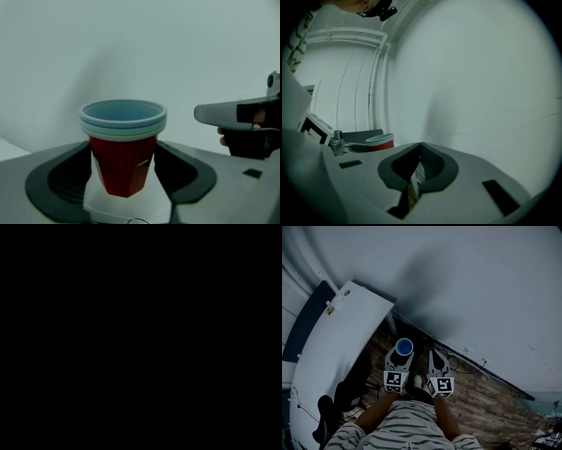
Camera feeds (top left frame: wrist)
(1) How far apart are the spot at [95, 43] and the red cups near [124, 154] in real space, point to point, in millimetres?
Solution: The straight-line distance between the spot at [95, 43] and the red cups near [124, 154] is 507 millimetres.
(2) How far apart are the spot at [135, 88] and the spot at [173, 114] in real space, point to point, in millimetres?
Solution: The straight-line distance between the spot at [135, 88] and the spot at [173, 114] is 217 millimetres.
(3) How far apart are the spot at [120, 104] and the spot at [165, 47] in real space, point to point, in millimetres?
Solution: The straight-line distance between the spot at [120, 104] and the spot at [165, 47] is 467 millimetres.
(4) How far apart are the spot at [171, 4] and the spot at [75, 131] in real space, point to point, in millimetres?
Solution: The straight-line distance between the spot at [171, 4] and the spot at [75, 131] is 830 millimetres.
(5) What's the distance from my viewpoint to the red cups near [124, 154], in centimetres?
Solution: The distance from the camera to the red cups near [124, 154] is 8.8 centimetres.
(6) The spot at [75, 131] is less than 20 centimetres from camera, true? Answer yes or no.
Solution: No.
